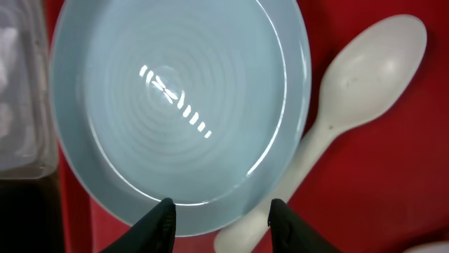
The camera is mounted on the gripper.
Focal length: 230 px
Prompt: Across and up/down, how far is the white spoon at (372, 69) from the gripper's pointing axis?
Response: The alignment correction needed for the white spoon at (372, 69) in the end effector's frame is 7 centimeters to the right and 5 centimeters up.

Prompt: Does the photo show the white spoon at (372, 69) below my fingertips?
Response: No.

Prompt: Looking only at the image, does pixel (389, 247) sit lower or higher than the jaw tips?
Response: In the image, pixel (389, 247) appears lower than the jaw tips.

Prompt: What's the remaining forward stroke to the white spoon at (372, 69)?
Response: To be level with the white spoon at (372, 69), the gripper must still advance 3 centimeters.

